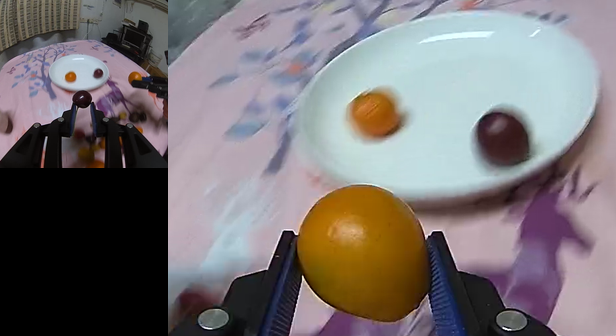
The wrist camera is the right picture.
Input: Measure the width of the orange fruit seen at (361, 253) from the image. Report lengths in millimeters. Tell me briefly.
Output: To grasp the orange fruit seen at (361, 253), the gripper must open about 34 millimeters.
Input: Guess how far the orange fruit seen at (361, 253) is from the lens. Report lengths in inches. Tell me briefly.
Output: The orange fruit seen at (361, 253) lies at roughly 3.9 inches from the camera.
